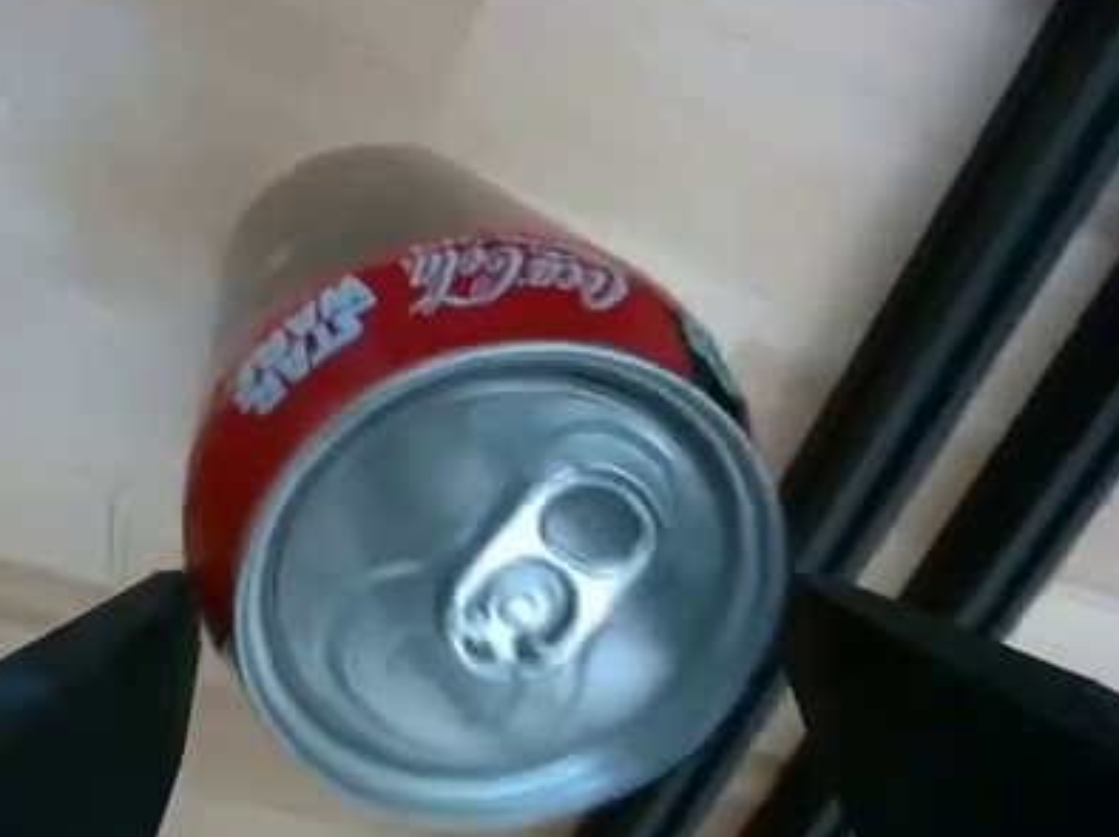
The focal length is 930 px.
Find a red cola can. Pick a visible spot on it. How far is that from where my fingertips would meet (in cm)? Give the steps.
Where the fingertips would meet: pixel (516, 623), depth ~ 10.9 cm
Red cola can: pixel (484, 537), depth ~ 9.1 cm
Forward = object depth - fingertip depth = 9.1 - 10.9 = -1.8 cm
Right of the fingertips ~ -0.5 cm
Down from the fingertips ~ -1.1 cm
Distance = sqrt(forward**2 + right**2 + down**2) = sqrt((-1.8)**2 + (-0.5)**2 + (-1.1)**2) = 2.2 cm
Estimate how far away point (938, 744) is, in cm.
8.0
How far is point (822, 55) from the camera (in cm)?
19.7
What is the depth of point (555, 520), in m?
0.091
